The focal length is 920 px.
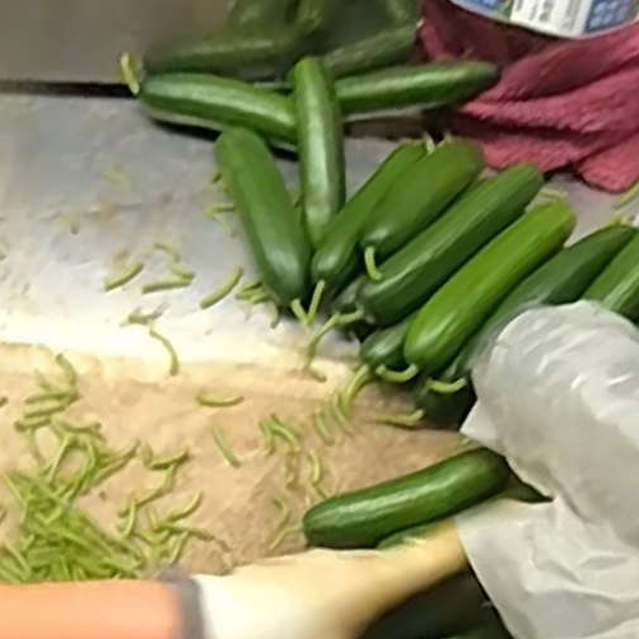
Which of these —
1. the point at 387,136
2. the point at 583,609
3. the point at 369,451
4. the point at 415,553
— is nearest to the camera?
the point at 583,609

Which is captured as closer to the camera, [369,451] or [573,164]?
[369,451]

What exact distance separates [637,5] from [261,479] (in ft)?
1.138

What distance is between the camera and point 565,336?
44.8cm

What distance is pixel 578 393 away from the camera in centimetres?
40.9

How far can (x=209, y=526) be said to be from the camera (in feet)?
1.632

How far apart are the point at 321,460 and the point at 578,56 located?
0.295 m

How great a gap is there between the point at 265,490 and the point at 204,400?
0.066m

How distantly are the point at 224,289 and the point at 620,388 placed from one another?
266 mm

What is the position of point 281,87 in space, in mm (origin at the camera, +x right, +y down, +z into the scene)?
(-27, -155, 648)

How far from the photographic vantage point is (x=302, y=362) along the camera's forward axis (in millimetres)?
557

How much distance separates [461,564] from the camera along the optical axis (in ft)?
1.315

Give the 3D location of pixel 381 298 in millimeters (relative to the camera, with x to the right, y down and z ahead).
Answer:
(34, -11, 534)

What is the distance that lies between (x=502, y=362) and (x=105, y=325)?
0.807 ft

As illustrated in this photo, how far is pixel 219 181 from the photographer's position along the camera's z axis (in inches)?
25.03

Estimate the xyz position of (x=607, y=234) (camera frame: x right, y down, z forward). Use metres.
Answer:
(0.163, -0.046, 0.550)

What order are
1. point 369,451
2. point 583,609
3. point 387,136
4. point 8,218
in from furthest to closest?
point 387,136 > point 8,218 > point 369,451 > point 583,609

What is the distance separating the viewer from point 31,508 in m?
0.487

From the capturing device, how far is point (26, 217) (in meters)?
0.610

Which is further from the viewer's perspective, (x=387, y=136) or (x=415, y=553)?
(x=387, y=136)

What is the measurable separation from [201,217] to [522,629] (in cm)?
35.7

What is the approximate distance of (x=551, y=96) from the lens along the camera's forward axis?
0.614 metres

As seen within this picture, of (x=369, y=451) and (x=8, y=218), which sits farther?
(x=8, y=218)
